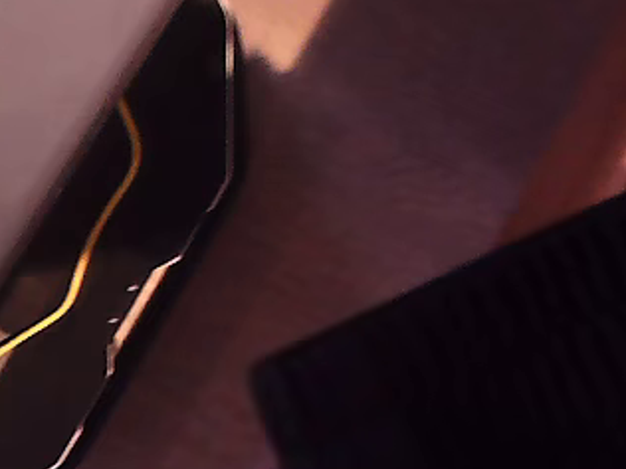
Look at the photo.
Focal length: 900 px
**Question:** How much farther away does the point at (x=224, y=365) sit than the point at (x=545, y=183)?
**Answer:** 0.454 meters

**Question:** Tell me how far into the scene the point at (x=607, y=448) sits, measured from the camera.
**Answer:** 0.141 meters

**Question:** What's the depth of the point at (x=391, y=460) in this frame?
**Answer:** 0.131 meters

